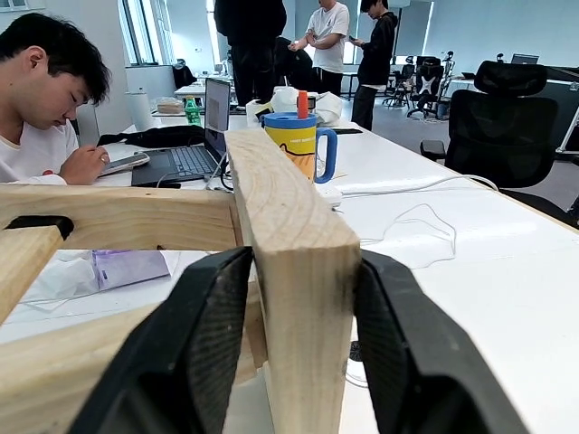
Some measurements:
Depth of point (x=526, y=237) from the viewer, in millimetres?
513 millimetres.
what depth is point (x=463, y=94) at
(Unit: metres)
1.43 metres.
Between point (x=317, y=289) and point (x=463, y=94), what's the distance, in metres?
1.78 metres.
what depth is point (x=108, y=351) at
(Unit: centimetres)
9 centimetres.
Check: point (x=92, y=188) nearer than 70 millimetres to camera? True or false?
False.
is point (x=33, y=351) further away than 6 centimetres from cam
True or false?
True.
